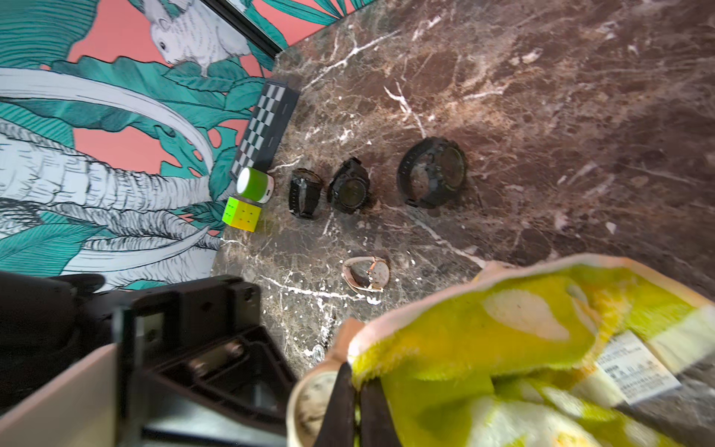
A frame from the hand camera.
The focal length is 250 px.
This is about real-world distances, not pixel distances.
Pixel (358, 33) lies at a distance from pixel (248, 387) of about 0.535 m.
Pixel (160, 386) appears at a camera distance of 0.110 m.
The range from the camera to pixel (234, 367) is 0.138 m.
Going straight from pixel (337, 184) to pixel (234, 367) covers 0.238 m.
